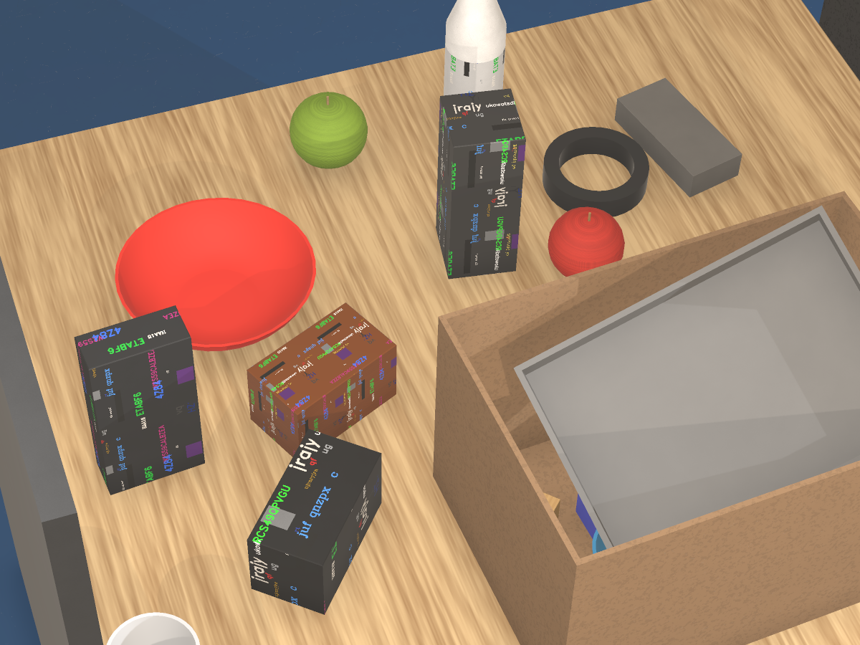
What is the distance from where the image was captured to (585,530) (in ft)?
5.783

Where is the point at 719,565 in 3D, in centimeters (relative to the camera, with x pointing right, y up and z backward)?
(22.5, -19.0, -157.0)

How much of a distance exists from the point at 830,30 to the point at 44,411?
1.427 metres

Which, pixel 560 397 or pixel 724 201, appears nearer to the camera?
pixel 560 397

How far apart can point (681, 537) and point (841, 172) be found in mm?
672

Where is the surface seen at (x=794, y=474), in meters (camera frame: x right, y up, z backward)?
(0.293, -0.123, -1.622)

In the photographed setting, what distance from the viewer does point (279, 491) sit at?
169.5 centimetres

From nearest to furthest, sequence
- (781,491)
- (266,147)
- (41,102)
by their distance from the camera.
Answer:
(781,491)
(266,147)
(41,102)

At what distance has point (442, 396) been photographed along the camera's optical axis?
1.693 m

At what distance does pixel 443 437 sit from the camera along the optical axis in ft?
5.673

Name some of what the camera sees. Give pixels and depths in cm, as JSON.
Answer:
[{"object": "box", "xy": [479, 182], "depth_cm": 185.8}, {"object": "block", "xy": [678, 137], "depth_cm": 204.3}]

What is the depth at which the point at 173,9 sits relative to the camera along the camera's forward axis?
3.325 m

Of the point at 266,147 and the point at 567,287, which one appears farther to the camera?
the point at 266,147

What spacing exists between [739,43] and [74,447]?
86.0 cm

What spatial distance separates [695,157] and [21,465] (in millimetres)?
997

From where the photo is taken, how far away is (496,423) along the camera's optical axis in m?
1.568

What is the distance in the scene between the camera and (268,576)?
169.4cm

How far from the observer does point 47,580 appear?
131.9 centimetres
